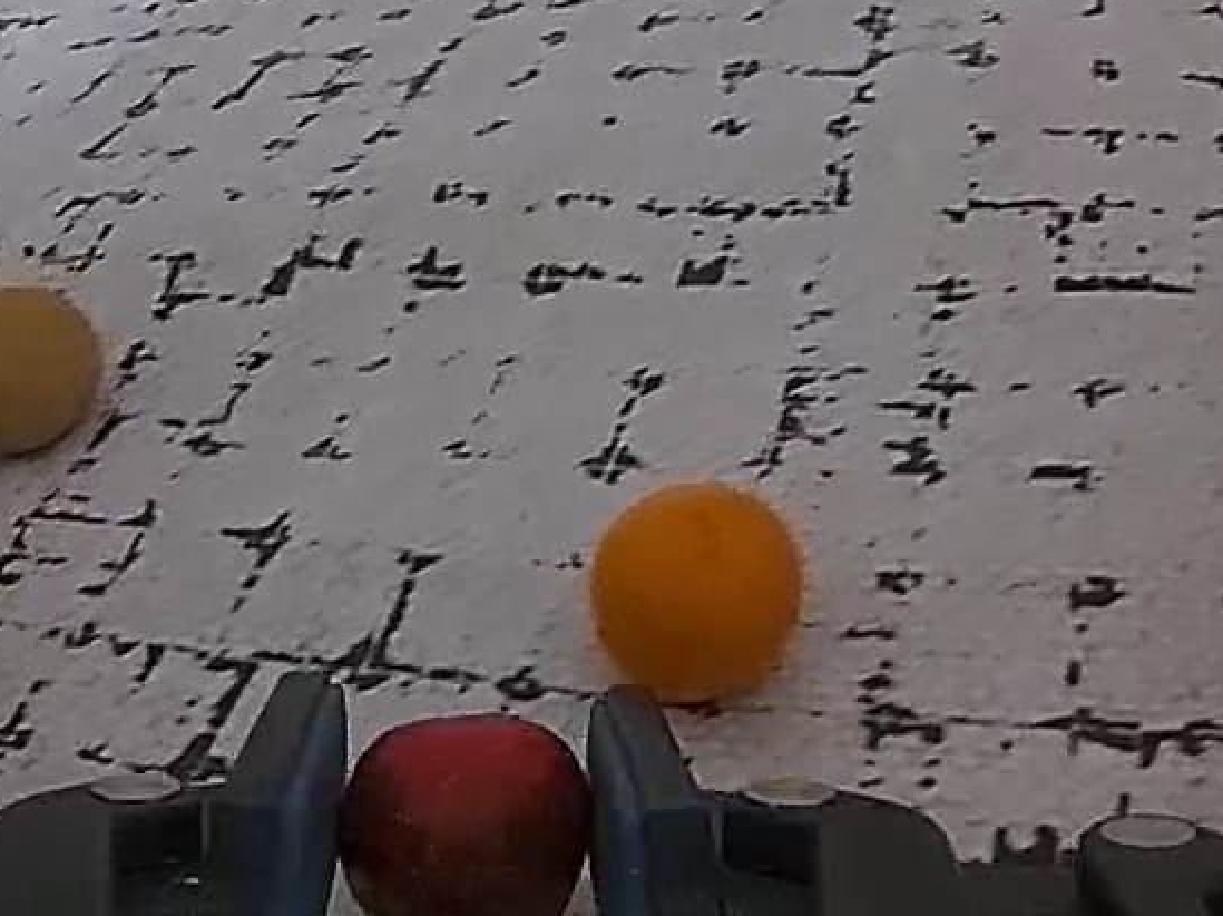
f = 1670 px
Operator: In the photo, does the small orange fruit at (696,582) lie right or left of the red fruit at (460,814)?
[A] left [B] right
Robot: [B] right
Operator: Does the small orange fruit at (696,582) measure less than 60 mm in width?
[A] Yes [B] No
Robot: [A] Yes
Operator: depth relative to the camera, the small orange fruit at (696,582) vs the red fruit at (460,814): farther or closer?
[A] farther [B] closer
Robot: [A] farther
